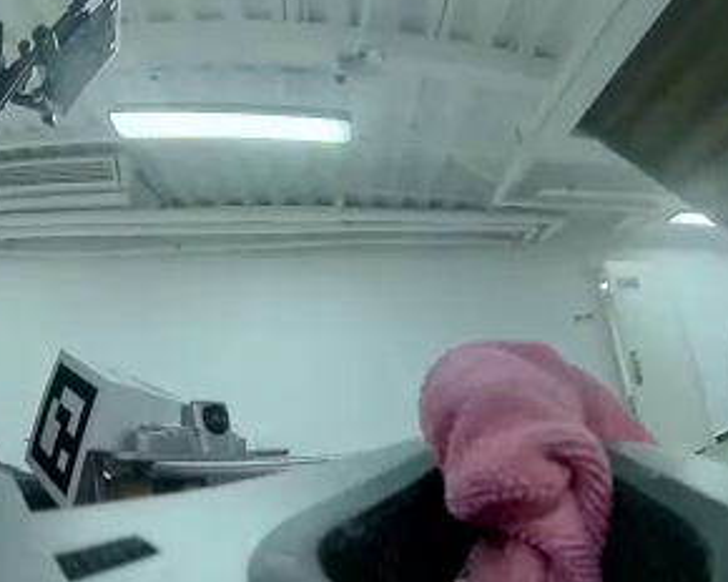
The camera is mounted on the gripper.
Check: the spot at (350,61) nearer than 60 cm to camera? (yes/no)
no
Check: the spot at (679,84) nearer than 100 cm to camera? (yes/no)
no
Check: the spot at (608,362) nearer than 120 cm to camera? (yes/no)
no
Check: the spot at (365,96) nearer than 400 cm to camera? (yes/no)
yes
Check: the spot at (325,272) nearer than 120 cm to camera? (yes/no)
no
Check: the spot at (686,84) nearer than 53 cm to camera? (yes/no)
no
